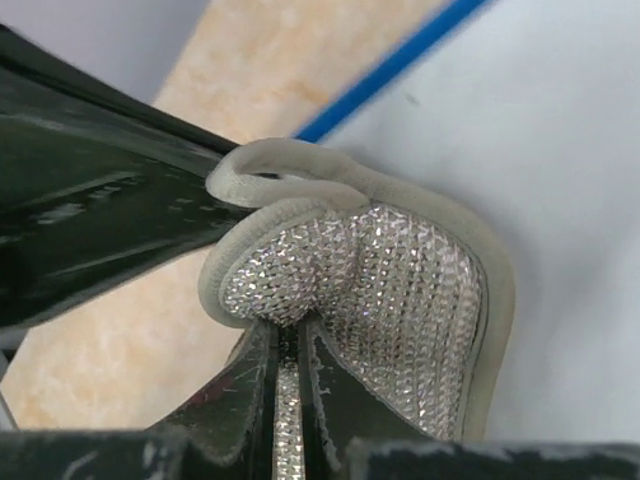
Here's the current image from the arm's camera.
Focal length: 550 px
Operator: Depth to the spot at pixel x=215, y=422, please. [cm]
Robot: I'd estimate 7.8 cm.
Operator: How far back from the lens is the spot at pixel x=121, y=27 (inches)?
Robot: About 18.4 in.
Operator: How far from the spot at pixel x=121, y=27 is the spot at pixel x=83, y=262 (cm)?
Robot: 38.9 cm
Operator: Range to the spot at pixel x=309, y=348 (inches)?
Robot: I'd estimate 4.5 in.
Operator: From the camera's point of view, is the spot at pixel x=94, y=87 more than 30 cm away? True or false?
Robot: False
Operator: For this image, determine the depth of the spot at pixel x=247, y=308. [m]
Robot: Approximately 0.129 m.
